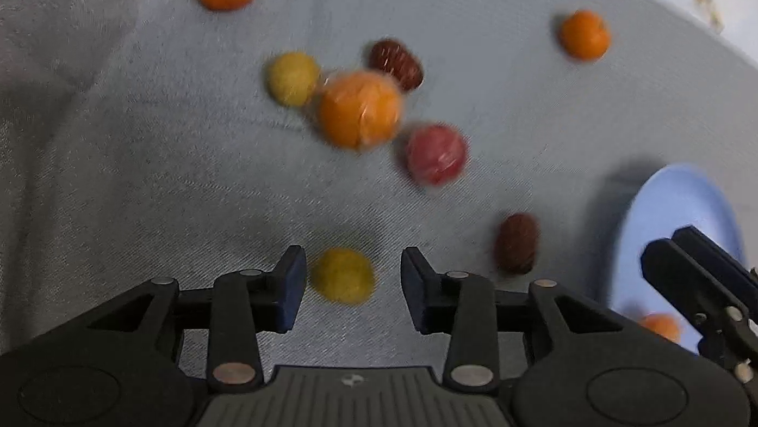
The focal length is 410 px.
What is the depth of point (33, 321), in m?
0.145
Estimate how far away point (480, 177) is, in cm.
22.1
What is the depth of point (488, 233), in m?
0.212
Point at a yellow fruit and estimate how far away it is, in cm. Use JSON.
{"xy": [342, 274], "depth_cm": 17.1}
